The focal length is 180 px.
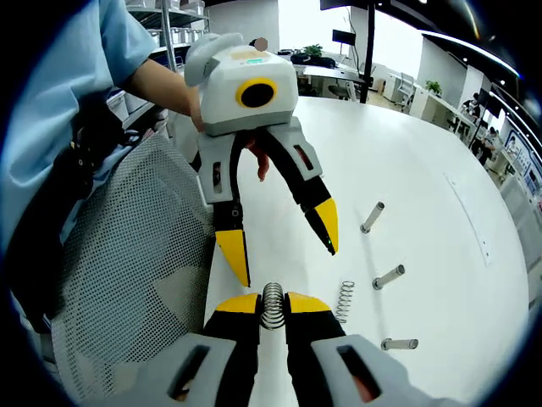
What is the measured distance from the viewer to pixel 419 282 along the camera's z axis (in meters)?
0.181

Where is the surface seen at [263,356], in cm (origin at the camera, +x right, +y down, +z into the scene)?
(-1.1, 16.2, 14.8)

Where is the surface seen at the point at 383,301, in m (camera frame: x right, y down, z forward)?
(0.140, 0.118, 0.176)

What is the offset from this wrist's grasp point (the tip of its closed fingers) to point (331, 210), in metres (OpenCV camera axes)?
(0.045, -0.061, 0.023)

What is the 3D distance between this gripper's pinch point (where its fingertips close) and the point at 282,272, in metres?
0.087

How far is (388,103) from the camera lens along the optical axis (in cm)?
285.3

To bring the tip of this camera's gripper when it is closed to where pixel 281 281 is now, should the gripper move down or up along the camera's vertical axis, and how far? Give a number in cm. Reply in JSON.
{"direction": "down", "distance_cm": 2.4}

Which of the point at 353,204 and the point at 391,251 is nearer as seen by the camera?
the point at 391,251

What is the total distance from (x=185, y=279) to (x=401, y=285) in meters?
0.302

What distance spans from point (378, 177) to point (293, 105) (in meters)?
0.272

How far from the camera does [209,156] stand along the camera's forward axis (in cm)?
13.3

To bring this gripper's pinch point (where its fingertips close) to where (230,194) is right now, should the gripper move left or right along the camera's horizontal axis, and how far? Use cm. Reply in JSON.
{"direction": "left", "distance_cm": 3.7}

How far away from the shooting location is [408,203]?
0.890 feet

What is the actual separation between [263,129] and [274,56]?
67mm

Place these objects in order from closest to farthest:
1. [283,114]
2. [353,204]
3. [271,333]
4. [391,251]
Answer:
[283,114], [271,333], [391,251], [353,204]

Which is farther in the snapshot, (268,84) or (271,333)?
(271,333)

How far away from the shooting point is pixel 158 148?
0.188 metres

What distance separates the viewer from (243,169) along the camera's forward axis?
330mm

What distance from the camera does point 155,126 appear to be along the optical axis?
133.3 centimetres

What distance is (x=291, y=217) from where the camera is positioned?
0.260 metres

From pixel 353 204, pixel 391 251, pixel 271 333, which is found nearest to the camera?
pixel 271 333

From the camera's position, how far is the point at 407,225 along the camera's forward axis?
0.242 meters

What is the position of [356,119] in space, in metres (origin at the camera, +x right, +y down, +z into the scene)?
(0.267, -0.295, 0.484)

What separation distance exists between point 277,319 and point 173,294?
17.0 cm

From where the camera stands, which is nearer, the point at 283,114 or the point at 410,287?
the point at 283,114

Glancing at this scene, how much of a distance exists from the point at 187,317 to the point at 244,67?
0.901 feet

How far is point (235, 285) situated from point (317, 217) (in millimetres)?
132
